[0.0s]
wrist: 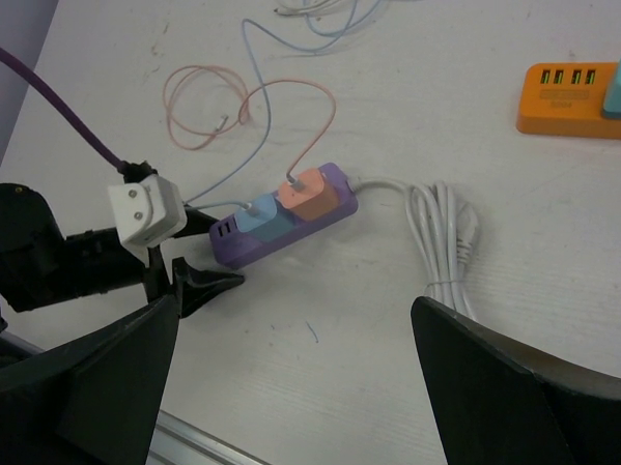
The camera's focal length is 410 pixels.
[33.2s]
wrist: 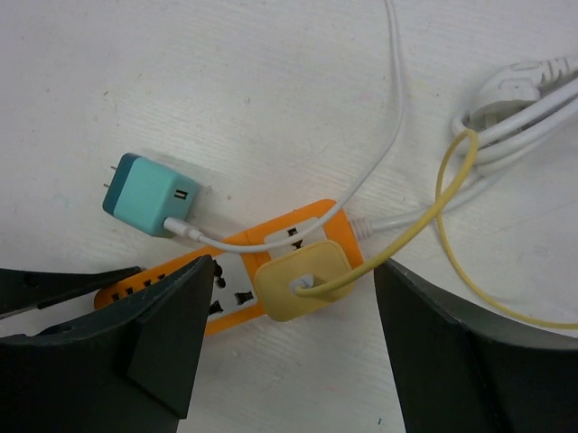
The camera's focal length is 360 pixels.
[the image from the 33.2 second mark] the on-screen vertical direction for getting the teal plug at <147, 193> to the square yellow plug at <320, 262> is down
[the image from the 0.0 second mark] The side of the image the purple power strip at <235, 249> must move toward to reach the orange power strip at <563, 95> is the right.
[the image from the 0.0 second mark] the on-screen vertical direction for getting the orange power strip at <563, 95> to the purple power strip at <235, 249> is down
